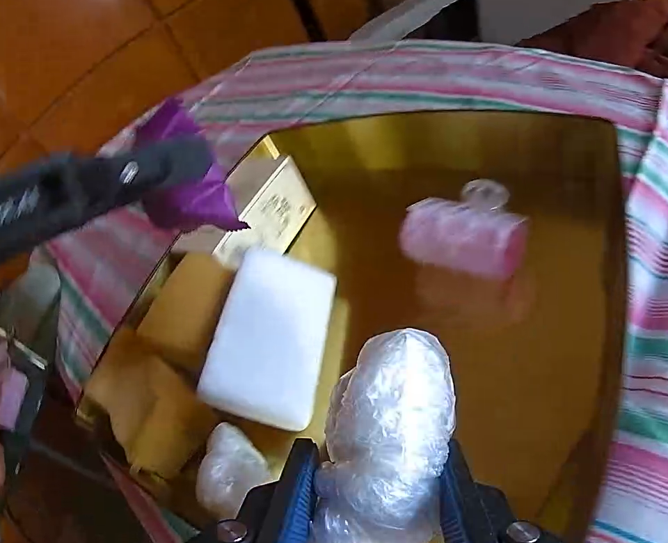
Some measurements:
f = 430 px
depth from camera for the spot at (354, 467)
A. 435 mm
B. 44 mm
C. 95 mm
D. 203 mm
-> C
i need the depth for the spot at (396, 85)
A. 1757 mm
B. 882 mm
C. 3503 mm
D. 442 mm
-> D
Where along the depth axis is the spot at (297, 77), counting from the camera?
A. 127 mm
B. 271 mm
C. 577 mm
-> C
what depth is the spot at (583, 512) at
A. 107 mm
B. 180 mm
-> A
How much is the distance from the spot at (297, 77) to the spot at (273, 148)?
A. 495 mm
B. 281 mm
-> B
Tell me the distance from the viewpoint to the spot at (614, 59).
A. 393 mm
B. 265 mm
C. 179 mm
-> A
